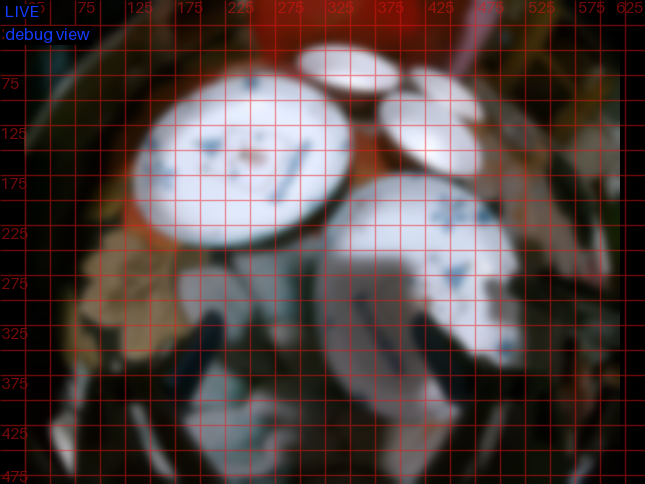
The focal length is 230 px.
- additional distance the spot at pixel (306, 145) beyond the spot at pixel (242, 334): 0.042 m
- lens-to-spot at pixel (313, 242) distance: 0.177 m
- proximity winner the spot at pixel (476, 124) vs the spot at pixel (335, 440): the spot at pixel (335, 440)
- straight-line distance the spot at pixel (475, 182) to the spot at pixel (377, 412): 0.261 m
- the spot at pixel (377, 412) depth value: 0.107 m
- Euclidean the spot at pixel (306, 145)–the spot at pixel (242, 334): 0.165 m
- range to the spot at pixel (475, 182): 0.223 m
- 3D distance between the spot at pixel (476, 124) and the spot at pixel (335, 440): 0.451 m
